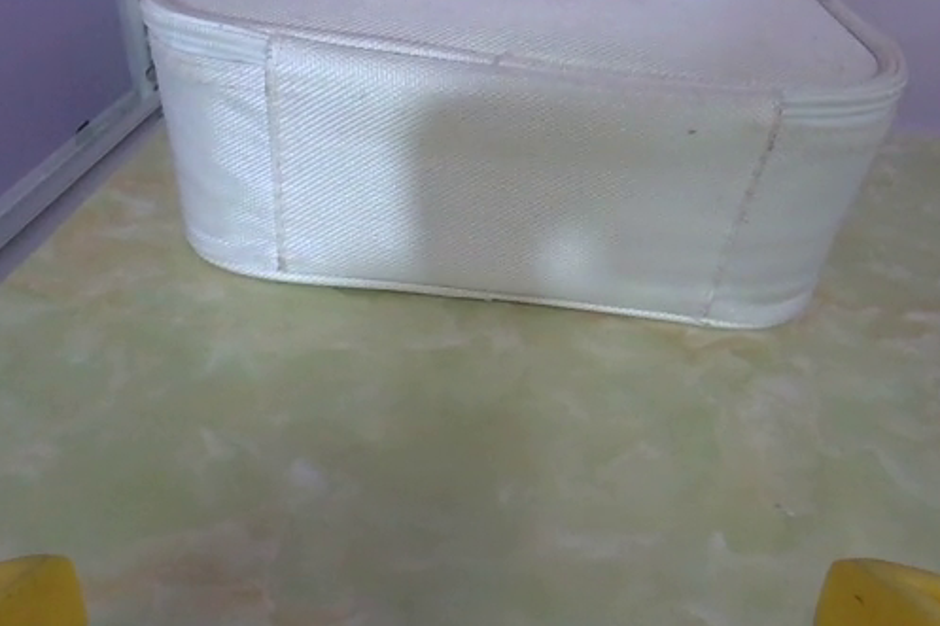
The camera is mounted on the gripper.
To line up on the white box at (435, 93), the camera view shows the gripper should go up.
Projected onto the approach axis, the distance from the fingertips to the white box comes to 16.1 centimeters.
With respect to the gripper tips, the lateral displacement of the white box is 0.5 centimeters left.
